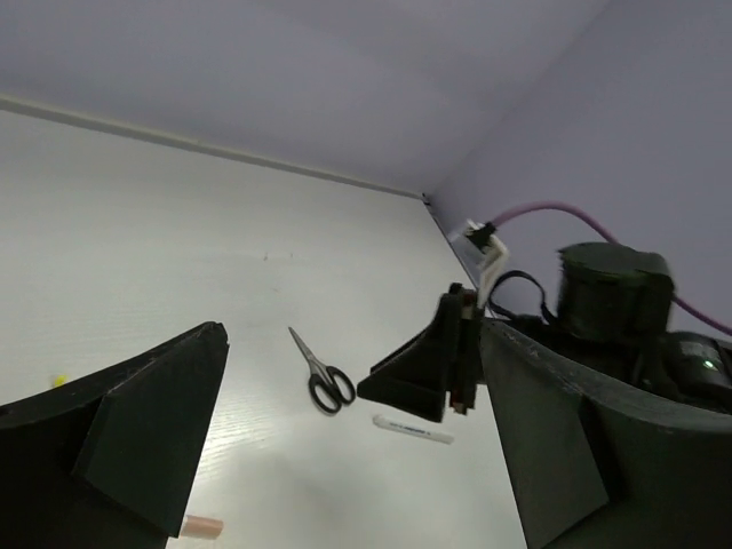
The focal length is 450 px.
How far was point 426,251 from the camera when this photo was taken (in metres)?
0.87

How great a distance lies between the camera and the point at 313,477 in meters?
0.45

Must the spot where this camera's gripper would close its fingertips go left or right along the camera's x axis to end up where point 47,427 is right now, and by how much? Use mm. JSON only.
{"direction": "left", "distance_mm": 43}

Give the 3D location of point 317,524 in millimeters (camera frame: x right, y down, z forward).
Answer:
(-49, 229, 419)

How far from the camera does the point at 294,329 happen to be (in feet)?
1.80

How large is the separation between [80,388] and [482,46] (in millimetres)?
826

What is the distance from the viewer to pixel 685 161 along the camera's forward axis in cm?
69.5

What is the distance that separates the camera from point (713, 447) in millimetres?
49

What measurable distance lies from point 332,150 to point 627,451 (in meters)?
0.80

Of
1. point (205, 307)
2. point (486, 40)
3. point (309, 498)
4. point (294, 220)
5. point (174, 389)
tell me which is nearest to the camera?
point (174, 389)

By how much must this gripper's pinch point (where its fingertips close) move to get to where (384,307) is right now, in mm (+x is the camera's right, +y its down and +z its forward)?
(29, 23, 534)

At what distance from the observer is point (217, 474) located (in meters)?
0.40

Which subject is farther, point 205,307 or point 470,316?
point 205,307

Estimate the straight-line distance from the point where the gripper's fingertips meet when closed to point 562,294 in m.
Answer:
0.23

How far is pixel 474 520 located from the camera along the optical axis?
1.746ft

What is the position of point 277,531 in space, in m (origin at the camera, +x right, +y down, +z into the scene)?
(-0.082, 0.223, 0.395)

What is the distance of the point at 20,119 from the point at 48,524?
0.60 metres

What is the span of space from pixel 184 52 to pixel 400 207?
0.48 m

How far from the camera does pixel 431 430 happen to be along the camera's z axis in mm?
577

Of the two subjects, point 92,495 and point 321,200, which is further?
point 321,200

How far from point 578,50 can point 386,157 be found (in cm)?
40.1

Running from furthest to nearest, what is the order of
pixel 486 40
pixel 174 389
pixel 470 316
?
pixel 486 40
pixel 470 316
pixel 174 389

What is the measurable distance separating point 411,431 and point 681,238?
529 millimetres

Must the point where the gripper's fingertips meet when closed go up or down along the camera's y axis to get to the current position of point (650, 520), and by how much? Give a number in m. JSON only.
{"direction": "down", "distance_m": 0.019}

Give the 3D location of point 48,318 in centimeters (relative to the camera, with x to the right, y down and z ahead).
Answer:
(-28.3, 3.3, 39.1)

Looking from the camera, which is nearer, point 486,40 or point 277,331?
point 277,331

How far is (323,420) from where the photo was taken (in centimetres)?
49.5
